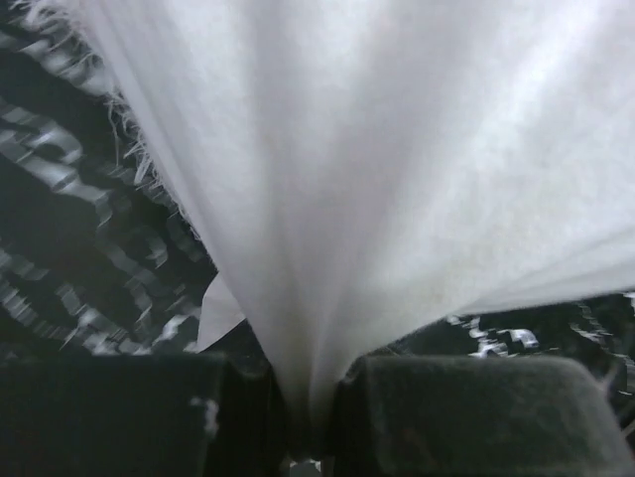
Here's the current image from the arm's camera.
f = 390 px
**In this picture, how far from the camera is the spot at pixel (64, 162)?**
Roughly 0.22 meters from the viewpoint.

**Of the spot at pixel (46, 78) and the spot at pixel (428, 336), which lies nearer to the camera?**
Looks like the spot at pixel (46, 78).

**Give the depth of the spot at pixel (169, 298) relative to the camera.**
The depth is 0.25 meters.

**What is the distance between the camera and the spot at pixel (401, 396)?**
Close to 0.03 meters.

**Distance of the spot at pixel (105, 205) from the lens?**
Estimated at 0.23 meters.

**Range to the spot at pixel (44, 323)?**
Close to 0.24 meters.

